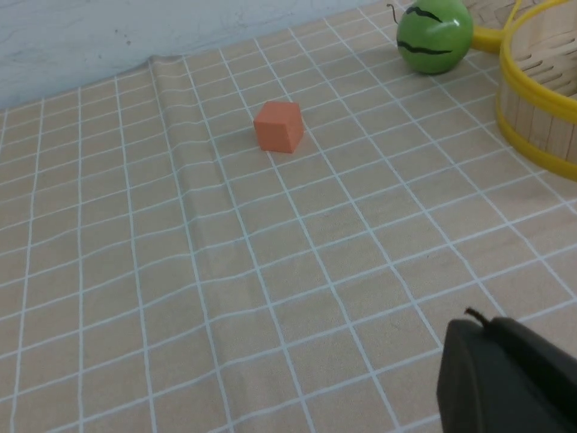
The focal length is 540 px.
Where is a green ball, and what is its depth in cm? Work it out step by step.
Location: (434, 35)
Opposite edges: (396, 37), (472, 37)
Apparent size = 472 - 396 = 76 px
True size ≈ 7.3 cm
Depth = focal length × true size / apparent size = 540 × 7.3 / 76 = 51.9 cm
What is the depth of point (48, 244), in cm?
50.1
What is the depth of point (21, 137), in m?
0.656
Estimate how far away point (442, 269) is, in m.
0.392
